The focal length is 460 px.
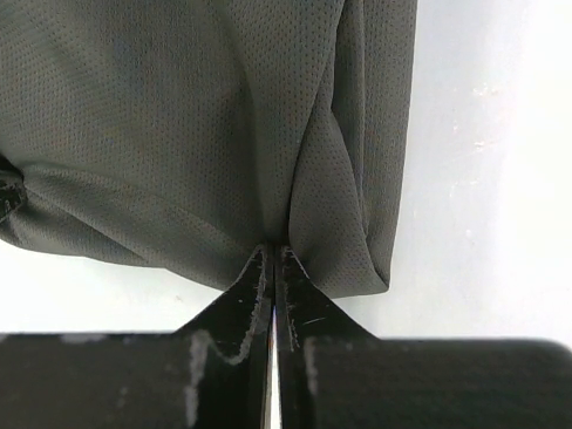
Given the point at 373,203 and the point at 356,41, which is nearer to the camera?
the point at 356,41

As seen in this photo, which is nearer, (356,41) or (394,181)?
(356,41)

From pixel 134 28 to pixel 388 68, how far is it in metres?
0.073

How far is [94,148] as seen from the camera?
0.464 feet

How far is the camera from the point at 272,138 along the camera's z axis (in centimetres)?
13.2

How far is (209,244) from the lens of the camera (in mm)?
154

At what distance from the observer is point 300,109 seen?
4.93 inches

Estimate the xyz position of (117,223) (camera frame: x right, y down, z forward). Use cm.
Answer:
(-5.6, 0.3, 15.3)

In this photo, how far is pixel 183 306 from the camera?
181 millimetres

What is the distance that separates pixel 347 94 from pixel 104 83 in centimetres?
7.1

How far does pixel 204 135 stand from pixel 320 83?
38mm

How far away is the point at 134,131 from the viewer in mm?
138

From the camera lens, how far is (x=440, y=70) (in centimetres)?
13.7

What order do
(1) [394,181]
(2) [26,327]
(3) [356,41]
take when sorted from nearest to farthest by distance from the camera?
(3) [356,41] < (1) [394,181] < (2) [26,327]

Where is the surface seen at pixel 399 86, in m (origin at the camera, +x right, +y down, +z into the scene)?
(0.032, -0.037, 0.131)

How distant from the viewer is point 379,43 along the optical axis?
12.7 cm

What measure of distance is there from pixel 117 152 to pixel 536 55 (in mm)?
127

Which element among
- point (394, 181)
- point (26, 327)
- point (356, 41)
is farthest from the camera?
point (26, 327)

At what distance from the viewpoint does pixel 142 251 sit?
0.157m

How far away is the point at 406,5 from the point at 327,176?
1.98 inches

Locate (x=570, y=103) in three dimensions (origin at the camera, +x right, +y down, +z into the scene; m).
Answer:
(0.083, -0.032, 0.135)

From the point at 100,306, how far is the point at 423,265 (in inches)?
4.98
